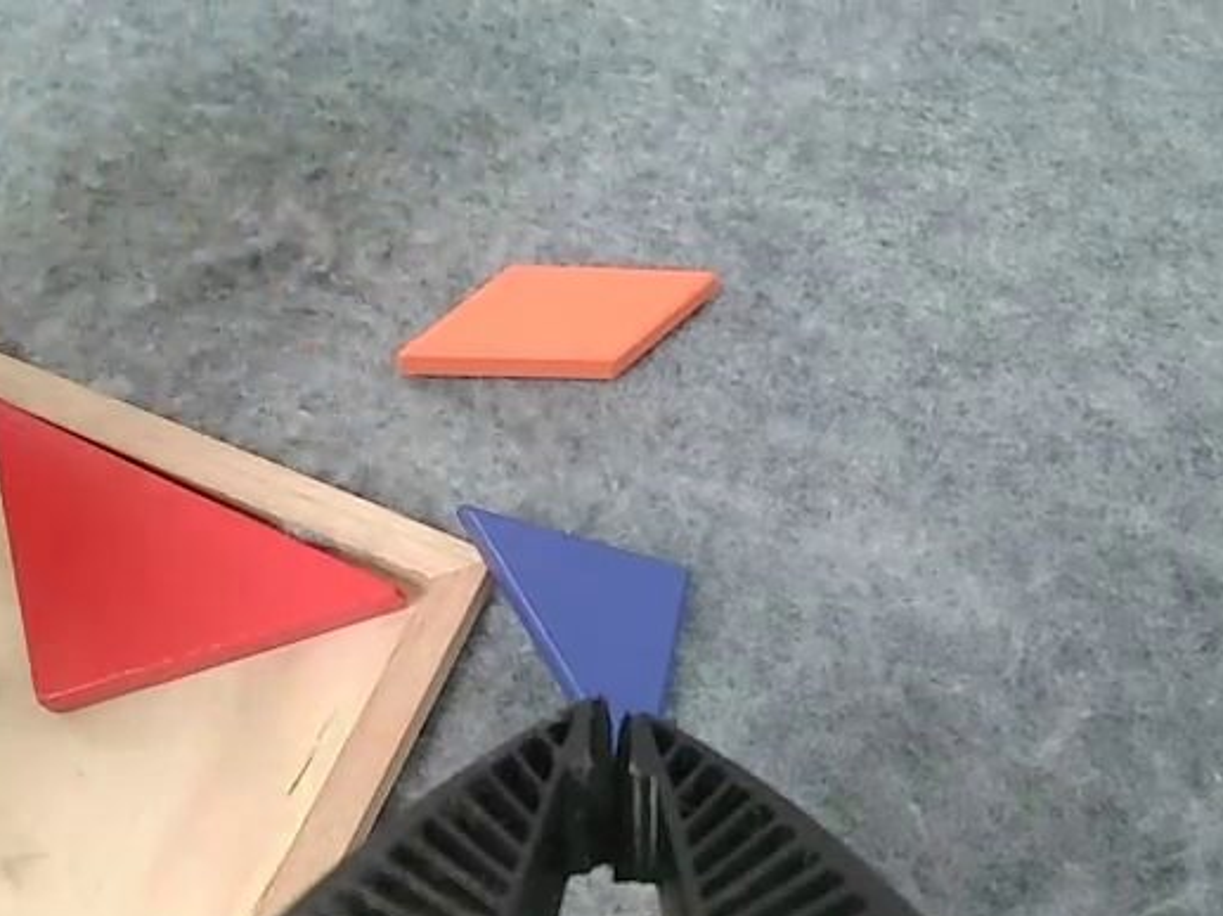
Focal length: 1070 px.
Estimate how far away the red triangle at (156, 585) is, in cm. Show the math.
Actual size ≈ 4.3 cm
Edge pixels: (105, 697), (199, 495)
Size in pixels = sqrt((199 - 105)^2 + (697 - 495)^2) = 223 px
Depth = focal length * actual size / size in pixels = 1070 * 4.3 / 223 = 20.6 cm
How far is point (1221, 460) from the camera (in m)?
0.25
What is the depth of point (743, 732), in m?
0.22
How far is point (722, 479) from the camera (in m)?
0.24
